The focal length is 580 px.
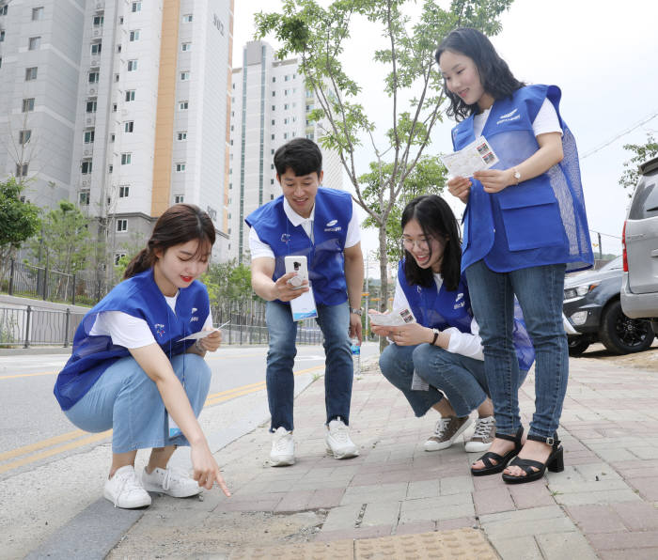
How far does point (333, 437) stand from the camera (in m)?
3.24

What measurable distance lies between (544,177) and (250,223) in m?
1.69

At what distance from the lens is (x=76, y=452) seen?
369 cm

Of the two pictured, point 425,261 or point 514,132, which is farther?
point 425,261

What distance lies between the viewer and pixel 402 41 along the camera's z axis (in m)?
9.20

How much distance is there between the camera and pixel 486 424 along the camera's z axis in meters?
3.08

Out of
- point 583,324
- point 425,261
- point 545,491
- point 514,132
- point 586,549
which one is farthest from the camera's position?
point 583,324

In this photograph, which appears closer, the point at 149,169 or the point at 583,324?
the point at 583,324

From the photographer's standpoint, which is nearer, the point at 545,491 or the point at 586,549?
the point at 586,549

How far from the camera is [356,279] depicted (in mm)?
3590

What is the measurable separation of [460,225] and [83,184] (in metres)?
47.5

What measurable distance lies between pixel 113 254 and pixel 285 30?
1139 inches

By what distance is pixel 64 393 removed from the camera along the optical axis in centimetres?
253

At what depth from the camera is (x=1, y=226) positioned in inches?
768

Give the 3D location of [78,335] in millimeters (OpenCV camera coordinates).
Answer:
(-1074, 240, 2500)

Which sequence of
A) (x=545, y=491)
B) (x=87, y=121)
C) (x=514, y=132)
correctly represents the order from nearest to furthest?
(x=545, y=491) < (x=514, y=132) < (x=87, y=121)

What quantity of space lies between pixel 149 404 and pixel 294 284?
0.85 metres

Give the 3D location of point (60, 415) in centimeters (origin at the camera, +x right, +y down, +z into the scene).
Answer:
(-240, 122, 522)

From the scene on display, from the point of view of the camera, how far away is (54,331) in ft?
59.1

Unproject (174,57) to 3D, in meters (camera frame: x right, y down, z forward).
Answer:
(-13.04, -18.75, 49.19)

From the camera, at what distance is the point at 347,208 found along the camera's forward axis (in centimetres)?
342

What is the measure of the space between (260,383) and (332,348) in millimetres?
5454

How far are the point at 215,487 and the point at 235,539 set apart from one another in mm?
764
